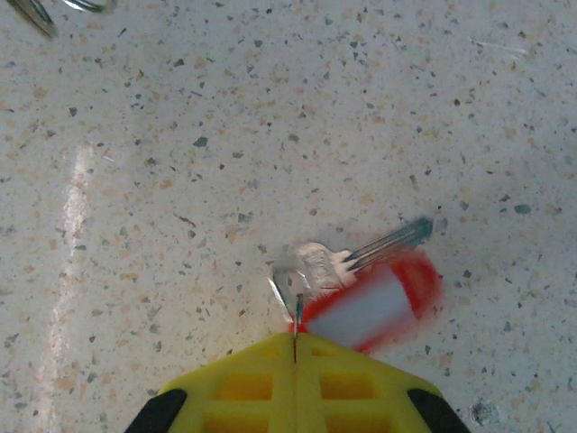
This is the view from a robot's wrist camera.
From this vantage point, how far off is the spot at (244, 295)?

~4.0 inches

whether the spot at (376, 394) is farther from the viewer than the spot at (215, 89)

no

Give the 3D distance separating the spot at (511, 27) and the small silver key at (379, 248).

~3.8 inches

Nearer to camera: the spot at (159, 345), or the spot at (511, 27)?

the spot at (159, 345)

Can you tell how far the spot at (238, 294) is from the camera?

~4.0 inches

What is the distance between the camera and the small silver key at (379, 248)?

~4.3 inches

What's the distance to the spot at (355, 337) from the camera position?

~4.0 inches

